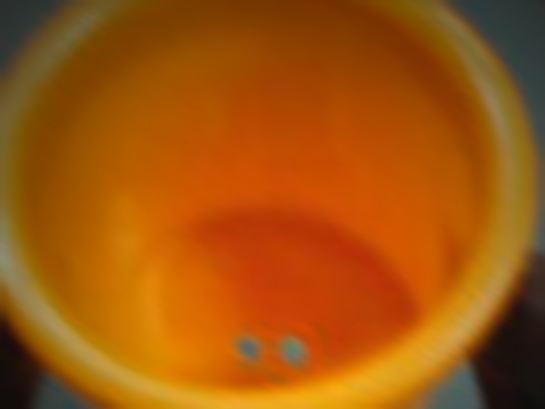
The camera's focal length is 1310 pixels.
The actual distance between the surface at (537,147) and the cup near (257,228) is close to 2.8 inches.
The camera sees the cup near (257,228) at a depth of 6.7 inches.
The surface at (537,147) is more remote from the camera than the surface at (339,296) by 2.2 inches.
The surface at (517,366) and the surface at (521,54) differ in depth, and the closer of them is the surface at (517,366).
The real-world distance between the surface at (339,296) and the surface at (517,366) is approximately 1.3 inches.
